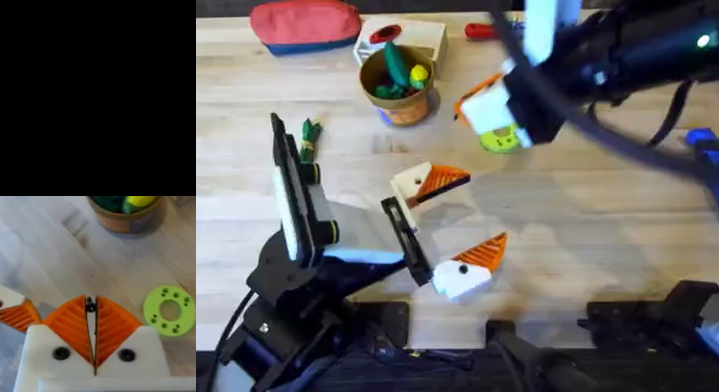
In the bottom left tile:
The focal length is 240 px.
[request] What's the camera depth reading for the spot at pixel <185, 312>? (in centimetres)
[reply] 40.8 cm
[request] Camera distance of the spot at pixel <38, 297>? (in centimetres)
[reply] 45.7 cm
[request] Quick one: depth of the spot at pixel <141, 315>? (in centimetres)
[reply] 43.3 cm
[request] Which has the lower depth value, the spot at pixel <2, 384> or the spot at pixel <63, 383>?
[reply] The spot at pixel <63, 383>
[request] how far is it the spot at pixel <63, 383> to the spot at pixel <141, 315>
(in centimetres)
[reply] 33.8 cm
